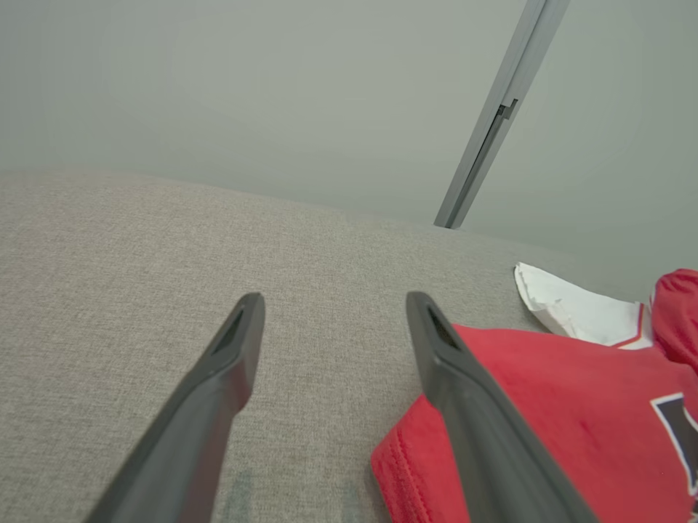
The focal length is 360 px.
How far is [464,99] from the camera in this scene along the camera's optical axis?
23.69 inches

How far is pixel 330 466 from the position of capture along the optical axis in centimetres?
16.3

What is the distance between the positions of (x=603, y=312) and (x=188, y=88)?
62.3 cm

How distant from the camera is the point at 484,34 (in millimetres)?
547

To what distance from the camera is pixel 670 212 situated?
760 millimetres

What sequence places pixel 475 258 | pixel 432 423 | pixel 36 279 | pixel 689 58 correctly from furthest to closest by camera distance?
1. pixel 689 58
2. pixel 475 258
3. pixel 36 279
4. pixel 432 423

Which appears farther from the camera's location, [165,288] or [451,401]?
[165,288]

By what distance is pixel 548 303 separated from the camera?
0.28 m

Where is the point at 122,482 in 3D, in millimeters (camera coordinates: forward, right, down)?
(56, -36, 36)

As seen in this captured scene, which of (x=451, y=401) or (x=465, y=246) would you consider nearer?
(x=451, y=401)

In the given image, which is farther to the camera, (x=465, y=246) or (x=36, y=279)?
(x=465, y=246)

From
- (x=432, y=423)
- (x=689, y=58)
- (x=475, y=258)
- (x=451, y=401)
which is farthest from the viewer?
(x=689, y=58)

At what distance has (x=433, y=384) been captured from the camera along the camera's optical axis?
0.259 ft

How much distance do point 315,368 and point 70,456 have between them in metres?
0.12

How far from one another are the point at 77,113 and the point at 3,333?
1.757ft

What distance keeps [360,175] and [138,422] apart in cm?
56.7

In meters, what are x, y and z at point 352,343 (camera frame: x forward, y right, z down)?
(0.224, 0.002, 0.052)

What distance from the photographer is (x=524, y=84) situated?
0.60 metres

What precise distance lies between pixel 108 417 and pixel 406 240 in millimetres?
284

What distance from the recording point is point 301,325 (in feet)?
0.75

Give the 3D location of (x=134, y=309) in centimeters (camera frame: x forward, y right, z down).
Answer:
(20.8, -12.6, 2.9)

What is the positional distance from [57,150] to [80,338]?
58.0 centimetres

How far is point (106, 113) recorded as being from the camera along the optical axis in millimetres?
558
